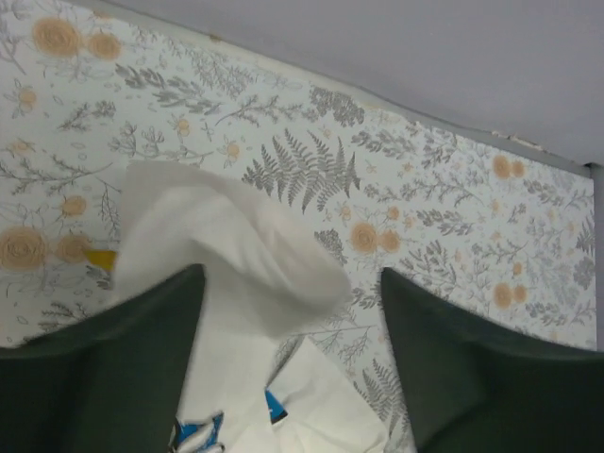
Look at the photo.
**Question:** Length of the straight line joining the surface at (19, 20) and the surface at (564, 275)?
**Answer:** 81.8 cm

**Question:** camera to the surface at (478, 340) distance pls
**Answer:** 7.6 cm

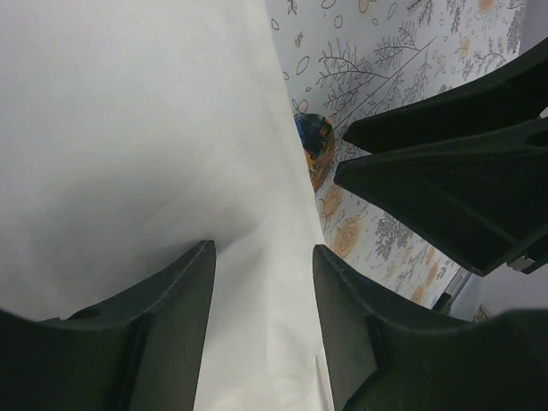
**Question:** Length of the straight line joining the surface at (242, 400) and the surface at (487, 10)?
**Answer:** 35.4 cm

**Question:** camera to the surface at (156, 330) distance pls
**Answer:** 7.0 cm

